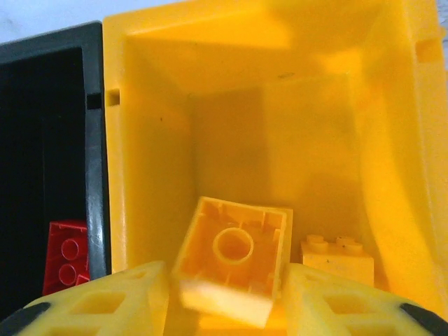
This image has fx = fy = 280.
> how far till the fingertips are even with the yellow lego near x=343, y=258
3.1 cm
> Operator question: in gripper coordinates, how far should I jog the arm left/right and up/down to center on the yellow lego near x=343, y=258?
5.6 cm right / 2.0 cm down
